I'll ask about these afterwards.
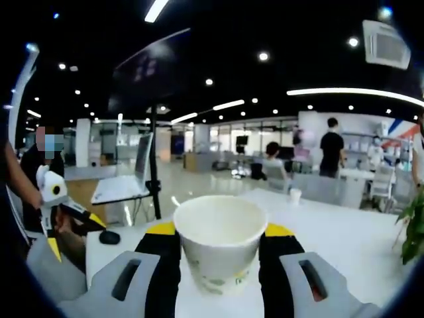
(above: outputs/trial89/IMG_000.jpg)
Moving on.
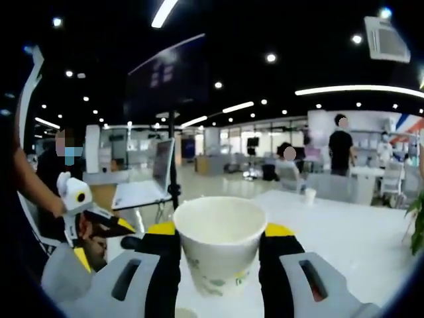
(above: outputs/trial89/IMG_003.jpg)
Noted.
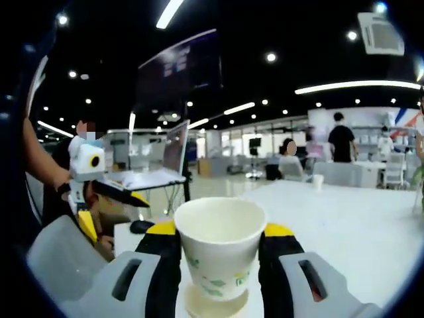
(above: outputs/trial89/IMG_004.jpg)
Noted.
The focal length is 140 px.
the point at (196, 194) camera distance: 3.99 metres
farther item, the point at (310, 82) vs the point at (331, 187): the point at (310, 82)
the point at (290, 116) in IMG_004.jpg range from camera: 5.81 metres
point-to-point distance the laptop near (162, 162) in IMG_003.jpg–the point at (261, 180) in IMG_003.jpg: 5.05 metres
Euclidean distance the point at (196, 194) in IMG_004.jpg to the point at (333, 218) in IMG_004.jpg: 3.83 metres
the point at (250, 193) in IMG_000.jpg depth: 1.09 metres
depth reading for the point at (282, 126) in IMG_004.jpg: 6.12 metres
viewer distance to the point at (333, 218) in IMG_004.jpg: 0.40 metres
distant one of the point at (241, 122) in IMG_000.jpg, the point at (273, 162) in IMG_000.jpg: the point at (241, 122) in IMG_000.jpg
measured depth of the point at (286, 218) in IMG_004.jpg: 0.50 metres
